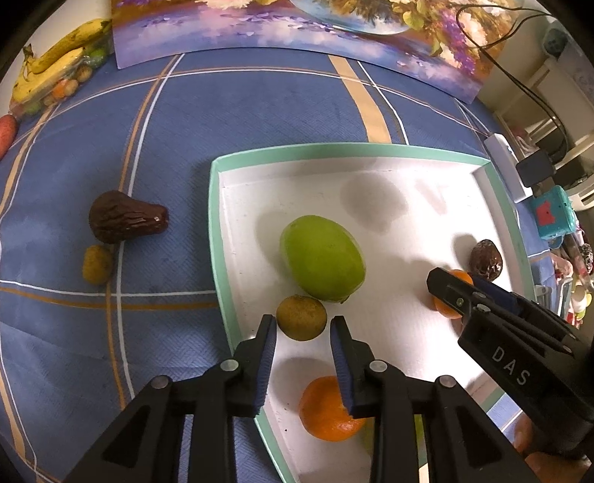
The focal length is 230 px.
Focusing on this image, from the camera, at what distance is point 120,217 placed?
0.10m

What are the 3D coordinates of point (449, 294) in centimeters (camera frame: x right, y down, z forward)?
(9.2, 3.0, 11.6)

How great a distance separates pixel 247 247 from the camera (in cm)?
13.5

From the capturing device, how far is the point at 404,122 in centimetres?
20.0

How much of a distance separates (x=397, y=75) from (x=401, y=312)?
320mm

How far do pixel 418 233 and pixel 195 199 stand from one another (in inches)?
6.40

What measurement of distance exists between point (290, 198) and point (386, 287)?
86mm

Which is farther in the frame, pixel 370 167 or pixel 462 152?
pixel 462 152

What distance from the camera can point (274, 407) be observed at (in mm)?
109

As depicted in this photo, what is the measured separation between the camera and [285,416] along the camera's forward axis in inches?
4.26

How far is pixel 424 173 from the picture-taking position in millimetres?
187

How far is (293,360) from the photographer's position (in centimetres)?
12.0

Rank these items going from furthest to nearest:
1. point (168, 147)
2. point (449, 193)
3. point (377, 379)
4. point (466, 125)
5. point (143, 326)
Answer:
point (466, 125), point (449, 193), point (168, 147), point (143, 326), point (377, 379)

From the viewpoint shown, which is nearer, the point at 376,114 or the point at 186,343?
the point at 186,343

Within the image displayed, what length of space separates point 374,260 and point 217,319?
0.10 metres

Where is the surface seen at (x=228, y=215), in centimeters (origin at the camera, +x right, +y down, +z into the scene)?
(-4.2, -1.6, 13.8)

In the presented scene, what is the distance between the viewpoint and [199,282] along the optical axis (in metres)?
0.13

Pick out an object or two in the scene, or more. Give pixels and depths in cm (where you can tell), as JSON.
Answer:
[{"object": "dark avocado", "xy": [125, 216], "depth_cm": 10.6}, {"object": "white tray", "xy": [220, 235]}, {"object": "green mango", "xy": [321, 258], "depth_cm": 10.7}, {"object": "blue worktop", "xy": [87, 334]}, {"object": "small brown-green fruit", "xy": [301, 317], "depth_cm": 10.9}]
